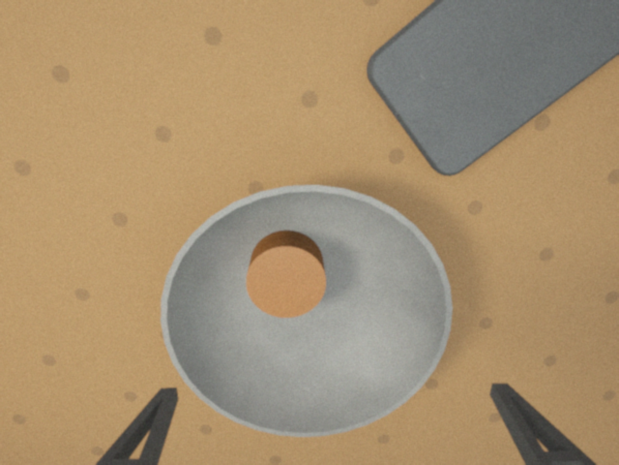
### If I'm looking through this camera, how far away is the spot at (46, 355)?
Around 26.6 cm

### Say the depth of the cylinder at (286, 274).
Around 21.9 cm

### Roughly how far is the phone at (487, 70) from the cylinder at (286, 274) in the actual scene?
Around 13.7 cm

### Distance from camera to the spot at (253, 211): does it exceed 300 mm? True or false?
False

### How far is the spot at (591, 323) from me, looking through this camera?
Around 26.9 cm

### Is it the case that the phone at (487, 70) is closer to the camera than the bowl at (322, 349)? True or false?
True

